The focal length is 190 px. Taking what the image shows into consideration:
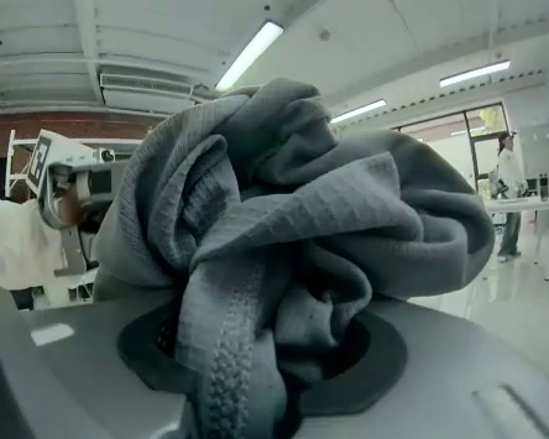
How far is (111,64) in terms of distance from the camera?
138.8 cm

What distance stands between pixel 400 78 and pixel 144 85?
3.817m

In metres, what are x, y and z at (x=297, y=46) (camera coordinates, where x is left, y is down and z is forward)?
(-0.320, -2.168, 1.768)

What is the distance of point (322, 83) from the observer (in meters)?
2.697

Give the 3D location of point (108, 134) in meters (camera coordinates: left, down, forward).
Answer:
(2.619, -1.244, 2.123)

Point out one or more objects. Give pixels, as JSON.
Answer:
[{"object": "garment", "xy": [293, 199]}, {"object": "zip", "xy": [224, 360]}]

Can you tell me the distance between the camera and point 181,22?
1160 mm

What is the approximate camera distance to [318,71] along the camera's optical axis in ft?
7.613

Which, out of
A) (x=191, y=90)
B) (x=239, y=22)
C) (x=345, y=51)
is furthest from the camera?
(x=191, y=90)

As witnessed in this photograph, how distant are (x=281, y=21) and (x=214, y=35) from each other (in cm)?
77.5

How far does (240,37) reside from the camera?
1.539m

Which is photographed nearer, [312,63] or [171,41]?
[171,41]

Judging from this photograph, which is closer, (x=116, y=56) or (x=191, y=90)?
(x=116, y=56)

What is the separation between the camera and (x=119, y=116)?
2174mm

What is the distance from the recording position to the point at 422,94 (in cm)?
288.6

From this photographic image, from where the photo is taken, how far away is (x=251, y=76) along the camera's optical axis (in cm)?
236.7

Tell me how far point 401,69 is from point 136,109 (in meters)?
4.258

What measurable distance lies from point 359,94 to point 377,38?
1.178 m
